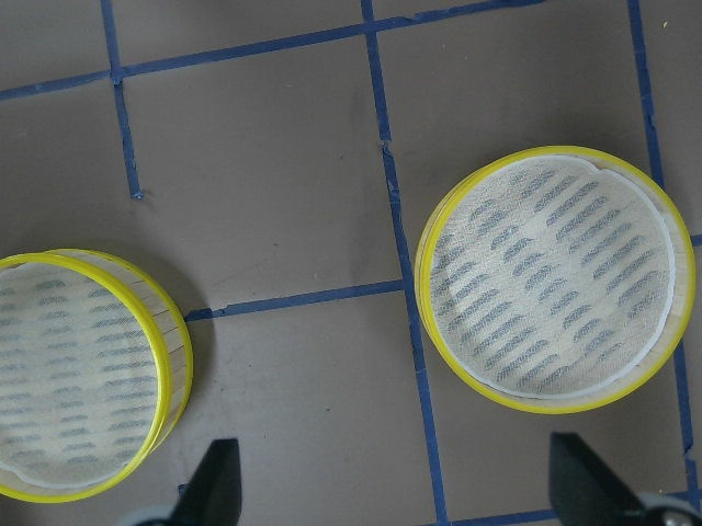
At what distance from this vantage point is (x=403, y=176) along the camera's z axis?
1.565 ft

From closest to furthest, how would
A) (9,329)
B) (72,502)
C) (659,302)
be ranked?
(659,302) → (9,329) → (72,502)

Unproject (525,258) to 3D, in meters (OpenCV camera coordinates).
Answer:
(0.153, -0.004, 0.453)

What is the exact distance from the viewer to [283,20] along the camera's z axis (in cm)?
47.3

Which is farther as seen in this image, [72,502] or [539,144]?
[72,502]

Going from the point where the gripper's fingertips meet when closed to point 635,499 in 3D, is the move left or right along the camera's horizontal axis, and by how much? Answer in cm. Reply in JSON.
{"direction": "right", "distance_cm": 5.0}

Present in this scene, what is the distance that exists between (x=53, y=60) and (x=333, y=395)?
1.374 feet

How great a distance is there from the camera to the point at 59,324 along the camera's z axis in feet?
1.551

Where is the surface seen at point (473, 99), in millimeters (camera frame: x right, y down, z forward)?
(110, -151, 470)

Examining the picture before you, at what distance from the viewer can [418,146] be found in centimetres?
47.4

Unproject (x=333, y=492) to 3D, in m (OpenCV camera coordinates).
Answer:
(-0.019, 0.224, 0.497)

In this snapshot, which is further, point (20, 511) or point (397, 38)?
point (20, 511)

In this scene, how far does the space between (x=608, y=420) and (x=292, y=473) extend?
0.306 meters

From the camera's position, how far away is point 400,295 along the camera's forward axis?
1.587 ft

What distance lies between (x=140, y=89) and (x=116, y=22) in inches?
2.63

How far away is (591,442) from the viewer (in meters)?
0.483

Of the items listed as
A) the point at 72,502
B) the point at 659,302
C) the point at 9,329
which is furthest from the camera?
the point at 72,502

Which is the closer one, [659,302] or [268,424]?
[659,302]

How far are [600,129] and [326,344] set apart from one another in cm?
32.3

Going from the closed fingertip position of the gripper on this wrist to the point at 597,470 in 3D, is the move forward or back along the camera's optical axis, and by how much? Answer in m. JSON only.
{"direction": "back", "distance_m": 0.038}

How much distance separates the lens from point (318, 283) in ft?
1.595

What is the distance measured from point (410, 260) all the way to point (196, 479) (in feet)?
1.231

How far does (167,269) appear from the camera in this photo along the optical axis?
0.492 meters

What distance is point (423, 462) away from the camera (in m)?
0.491

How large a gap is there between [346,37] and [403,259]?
0.212 meters

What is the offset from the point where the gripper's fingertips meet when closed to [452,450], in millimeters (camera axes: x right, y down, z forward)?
(83, 123, 329)

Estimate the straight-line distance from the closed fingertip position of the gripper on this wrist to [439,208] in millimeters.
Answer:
320
